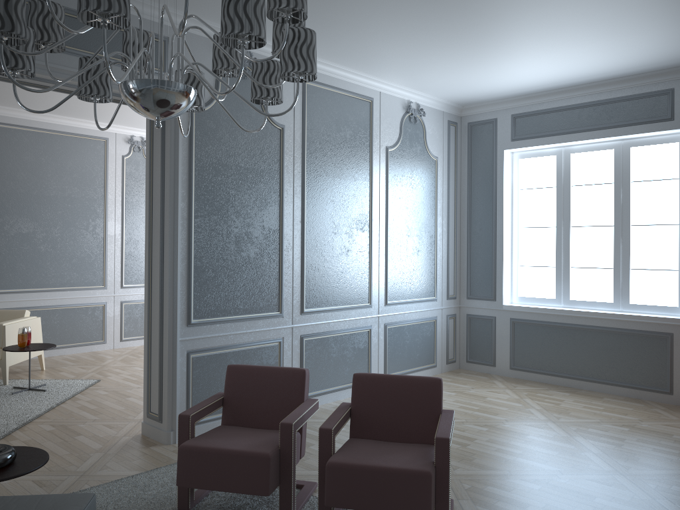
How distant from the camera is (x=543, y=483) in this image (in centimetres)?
317

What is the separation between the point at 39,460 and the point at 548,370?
450 cm

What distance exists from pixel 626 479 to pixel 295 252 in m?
2.61

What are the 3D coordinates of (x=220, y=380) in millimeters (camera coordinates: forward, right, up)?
(4025, -815, -931)

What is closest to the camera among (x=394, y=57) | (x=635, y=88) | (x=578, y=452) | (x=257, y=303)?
(x=578, y=452)

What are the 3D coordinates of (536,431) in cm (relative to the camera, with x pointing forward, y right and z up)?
(408, 137, -129)

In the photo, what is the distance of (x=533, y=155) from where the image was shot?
584 cm

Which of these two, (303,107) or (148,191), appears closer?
(148,191)

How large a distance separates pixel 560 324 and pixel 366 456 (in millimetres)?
3503

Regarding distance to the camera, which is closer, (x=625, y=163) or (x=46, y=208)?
(x=625, y=163)

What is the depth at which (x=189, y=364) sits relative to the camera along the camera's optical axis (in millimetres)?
3840

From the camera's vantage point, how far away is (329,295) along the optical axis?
4.79 m

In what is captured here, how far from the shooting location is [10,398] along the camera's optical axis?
4814mm

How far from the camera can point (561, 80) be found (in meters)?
5.15

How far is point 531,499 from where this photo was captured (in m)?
2.97

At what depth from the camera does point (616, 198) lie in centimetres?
529

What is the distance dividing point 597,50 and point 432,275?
2501mm

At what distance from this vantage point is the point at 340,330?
4879 millimetres

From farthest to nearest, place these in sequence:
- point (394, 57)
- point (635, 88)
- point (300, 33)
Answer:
point (635, 88), point (394, 57), point (300, 33)

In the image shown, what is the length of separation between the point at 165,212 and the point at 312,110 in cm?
151

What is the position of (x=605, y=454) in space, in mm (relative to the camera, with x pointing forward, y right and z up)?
(3628, 1635, -1293)

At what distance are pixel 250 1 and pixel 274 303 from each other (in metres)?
3.09

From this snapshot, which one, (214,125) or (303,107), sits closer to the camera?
(214,125)
